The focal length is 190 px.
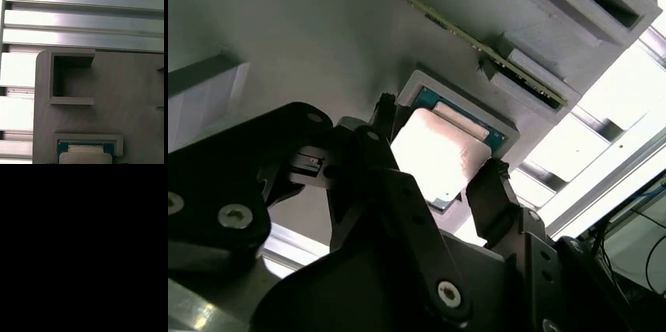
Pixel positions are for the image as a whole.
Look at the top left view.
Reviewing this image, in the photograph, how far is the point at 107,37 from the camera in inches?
7.16

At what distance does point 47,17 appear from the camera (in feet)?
0.594

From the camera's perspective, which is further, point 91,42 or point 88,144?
point 91,42

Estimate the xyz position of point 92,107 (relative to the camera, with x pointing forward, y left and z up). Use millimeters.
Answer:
(167, -9, -23)

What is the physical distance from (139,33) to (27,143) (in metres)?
0.147

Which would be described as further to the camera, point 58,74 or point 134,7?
point 134,7

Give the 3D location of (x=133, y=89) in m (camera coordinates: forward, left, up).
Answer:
(0.171, -0.046, -0.006)

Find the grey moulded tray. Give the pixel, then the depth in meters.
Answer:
[139,90], 0.171 meters

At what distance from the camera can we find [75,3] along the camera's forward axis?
18.3 centimetres

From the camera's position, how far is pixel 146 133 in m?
0.167

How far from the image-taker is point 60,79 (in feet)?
0.553

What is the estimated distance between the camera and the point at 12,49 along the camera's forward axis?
0.581 feet

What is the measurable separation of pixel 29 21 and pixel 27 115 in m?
0.087

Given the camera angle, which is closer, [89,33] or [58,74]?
[58,74]

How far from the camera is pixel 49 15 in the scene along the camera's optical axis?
7.14 inches

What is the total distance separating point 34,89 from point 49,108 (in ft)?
0.080

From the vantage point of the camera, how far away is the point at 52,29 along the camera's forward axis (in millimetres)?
181

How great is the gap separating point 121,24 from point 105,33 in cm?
1.9
